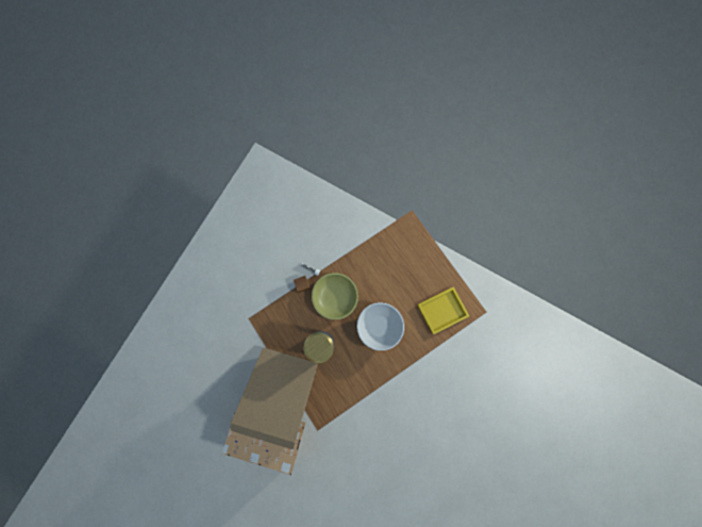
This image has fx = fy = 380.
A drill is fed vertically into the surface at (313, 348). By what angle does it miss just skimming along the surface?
90 degrees
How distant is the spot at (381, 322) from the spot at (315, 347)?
19.0 cm
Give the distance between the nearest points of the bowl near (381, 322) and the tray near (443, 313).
5.3 cm
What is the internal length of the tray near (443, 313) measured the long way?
7.6 cm
